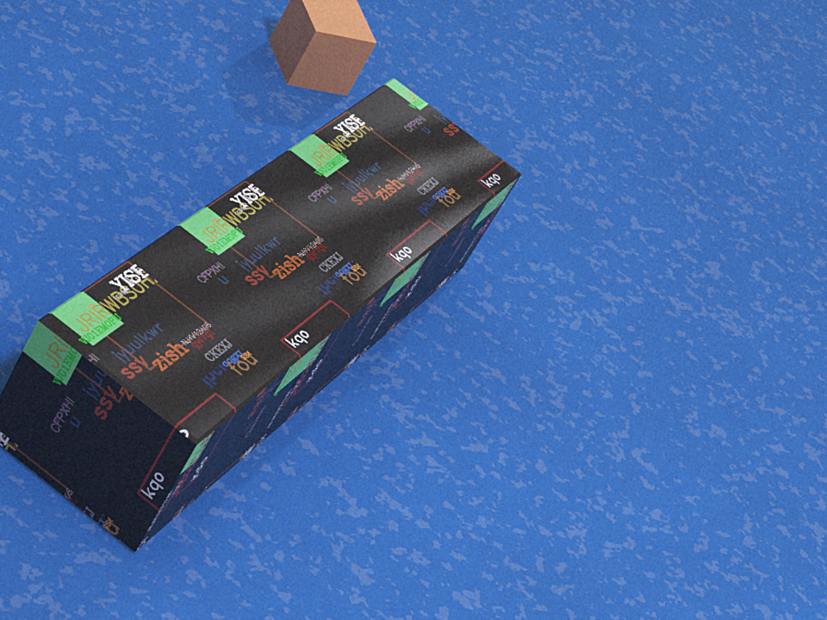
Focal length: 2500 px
### Between the cube at <322, 44> and the box at <246, 311>, what's closest to the camera?
box

### Camera-to-point at <423, 89> range (inches)? Roughly is fine.
34

### Based on this photo, what's the distance between the box at <246, 311> and the point at <498, 111> (inches)? Roughly is fine.
9

